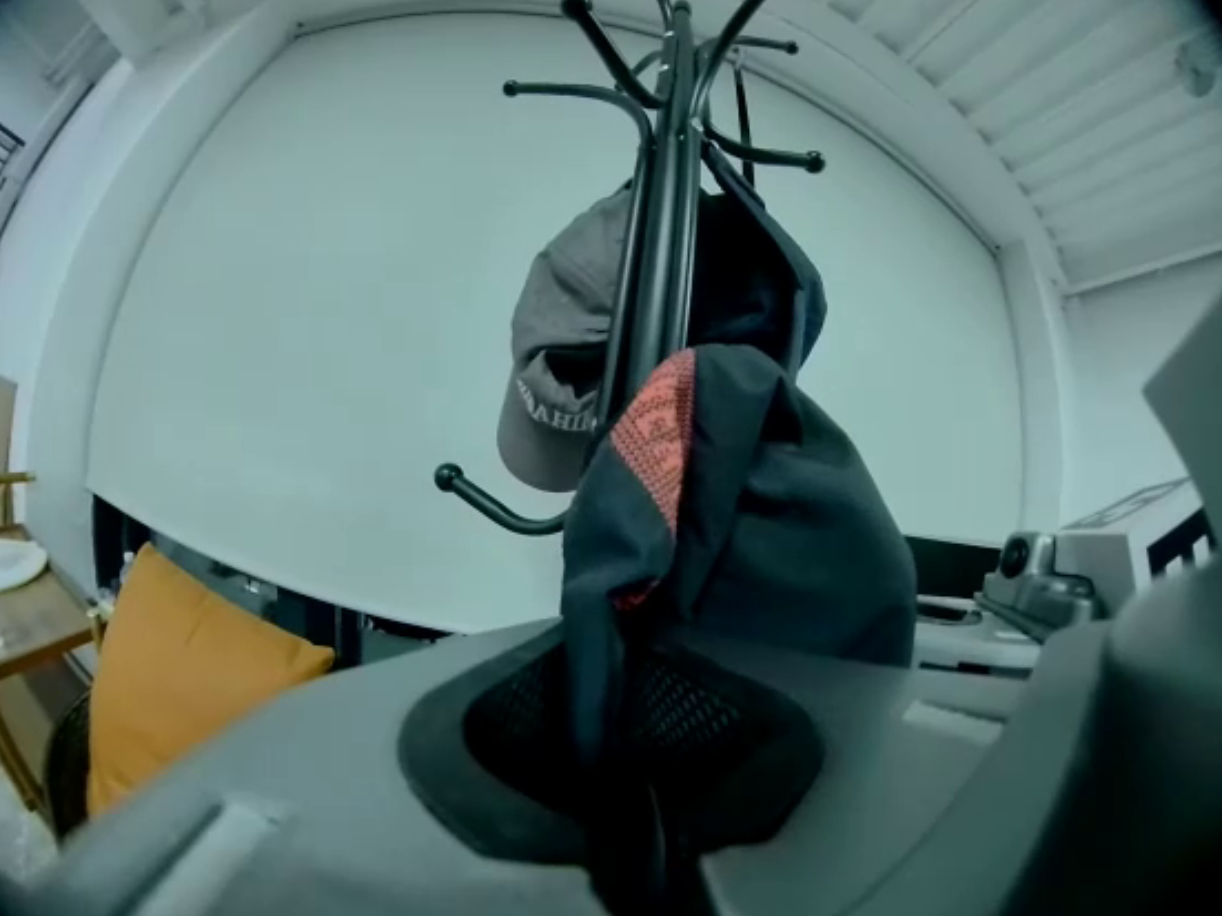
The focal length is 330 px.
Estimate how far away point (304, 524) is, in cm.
47.6
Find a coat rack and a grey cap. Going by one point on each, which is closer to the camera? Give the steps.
Coat rack: pixel (646, 331), depth ≈ 19.2 cm
Grey cap: pixel (566, 300), depth ≈ 23.5 cm
Compare the depths: 19.2 < 23.5
Closer: coat rack
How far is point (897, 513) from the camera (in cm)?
68.6
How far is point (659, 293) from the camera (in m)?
0.191
